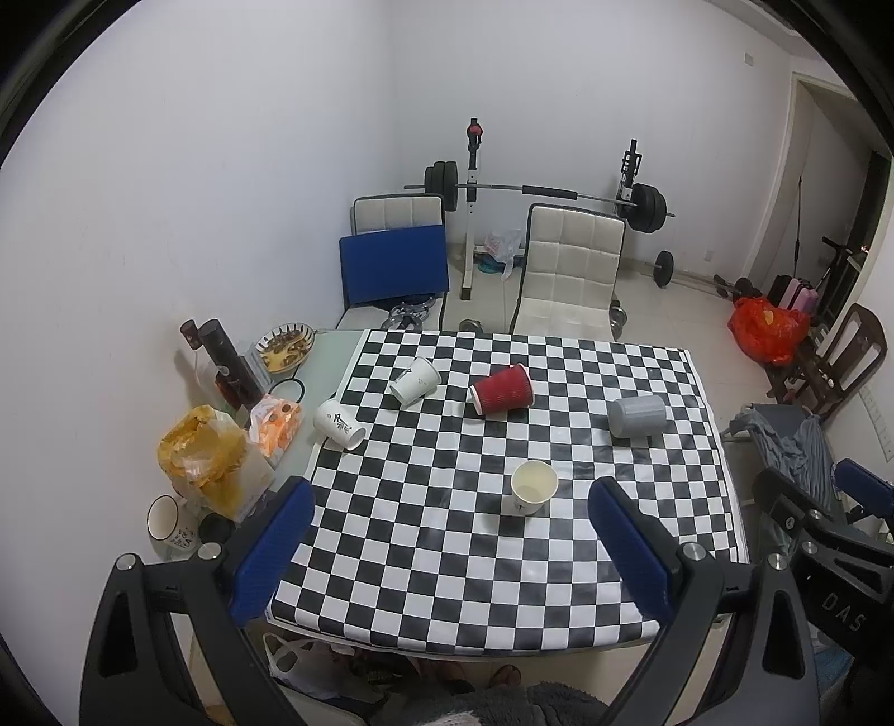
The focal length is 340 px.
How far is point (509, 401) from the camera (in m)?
0.664
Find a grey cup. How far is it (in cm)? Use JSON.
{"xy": [637, 416], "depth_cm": 59.9}
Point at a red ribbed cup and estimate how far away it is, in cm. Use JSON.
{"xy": [502, 390], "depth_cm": 66.1}
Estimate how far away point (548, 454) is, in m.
0.638
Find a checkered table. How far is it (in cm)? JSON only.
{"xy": [503, 587], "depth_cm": 47.9}
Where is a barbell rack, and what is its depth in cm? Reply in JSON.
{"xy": [548, 193], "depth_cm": 183.3}
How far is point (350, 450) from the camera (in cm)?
65.6
